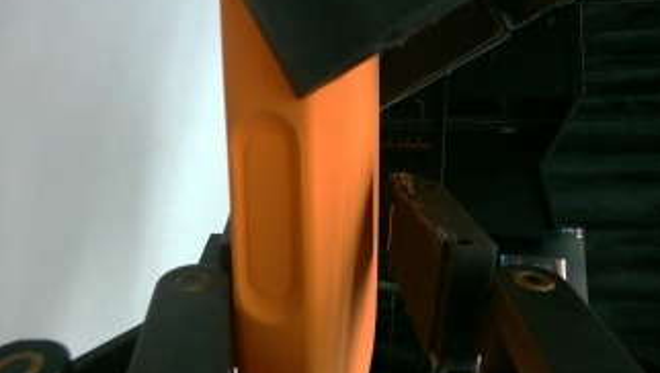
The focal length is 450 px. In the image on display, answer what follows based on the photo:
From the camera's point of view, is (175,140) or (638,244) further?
(638,244)

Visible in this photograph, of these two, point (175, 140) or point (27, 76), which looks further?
point (175, 140)

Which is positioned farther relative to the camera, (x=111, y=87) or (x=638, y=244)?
(x=638, y=244)

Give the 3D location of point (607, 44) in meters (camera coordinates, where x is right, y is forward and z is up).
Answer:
(1.362, 2.269, 0.703)

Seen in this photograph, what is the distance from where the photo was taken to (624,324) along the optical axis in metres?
2.000

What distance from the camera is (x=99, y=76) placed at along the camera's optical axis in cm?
17.4

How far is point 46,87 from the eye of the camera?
0.492 ft

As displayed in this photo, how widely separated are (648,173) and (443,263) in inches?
98.15

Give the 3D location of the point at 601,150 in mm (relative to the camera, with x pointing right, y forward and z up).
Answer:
(1263, 2156, 168)

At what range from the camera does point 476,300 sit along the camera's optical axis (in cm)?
6.9

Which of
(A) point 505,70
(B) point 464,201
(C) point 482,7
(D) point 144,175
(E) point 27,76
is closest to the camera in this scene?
(C) point 482,7

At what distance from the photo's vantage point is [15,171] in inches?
5.50

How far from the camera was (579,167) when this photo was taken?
2.153 m

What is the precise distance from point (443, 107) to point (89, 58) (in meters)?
1.143

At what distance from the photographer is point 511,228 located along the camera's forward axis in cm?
161.9

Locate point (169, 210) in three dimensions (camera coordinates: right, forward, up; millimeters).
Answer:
(-82, 222, -12)

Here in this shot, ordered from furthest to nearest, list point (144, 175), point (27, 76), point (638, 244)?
1. point (638, 244)
2. point (144, 175)
3. point (27, 76)

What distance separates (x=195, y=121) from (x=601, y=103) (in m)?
2.416

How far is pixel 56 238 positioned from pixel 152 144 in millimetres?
67

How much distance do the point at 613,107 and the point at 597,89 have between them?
11.5cm

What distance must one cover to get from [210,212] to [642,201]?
234.7cm

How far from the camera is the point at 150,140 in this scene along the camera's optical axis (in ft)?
0.679

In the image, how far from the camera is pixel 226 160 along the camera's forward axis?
27.9 cm
